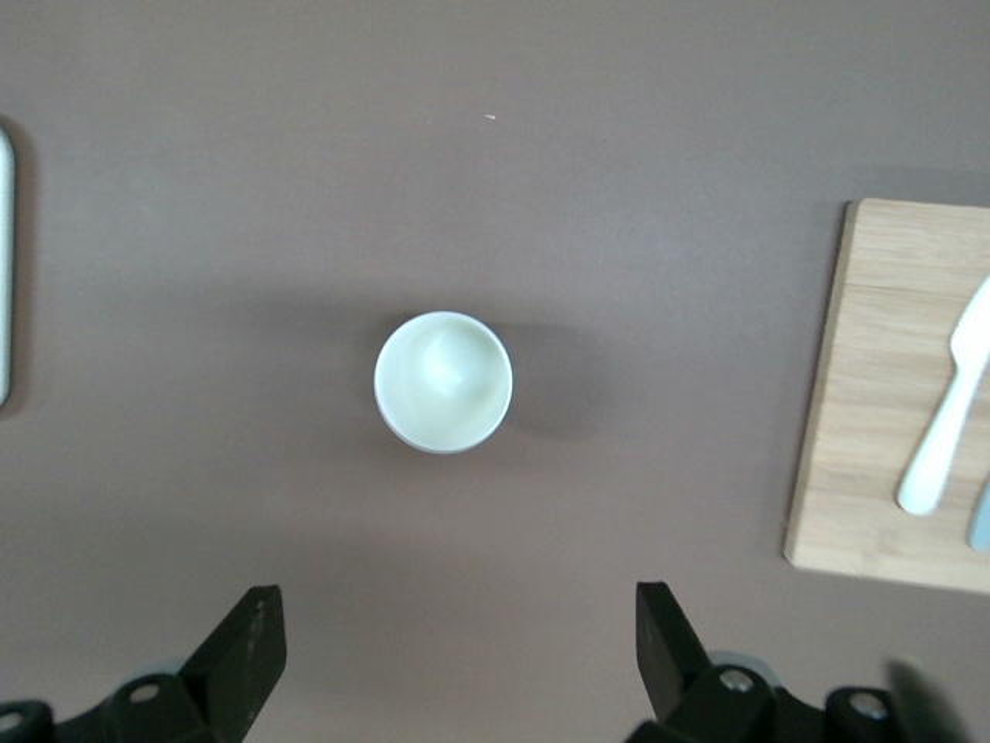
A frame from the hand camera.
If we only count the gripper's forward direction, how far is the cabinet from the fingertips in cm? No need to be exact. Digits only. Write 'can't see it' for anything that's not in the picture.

can't see it

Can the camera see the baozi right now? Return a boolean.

False

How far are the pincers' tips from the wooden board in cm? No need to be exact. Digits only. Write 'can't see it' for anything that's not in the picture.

33

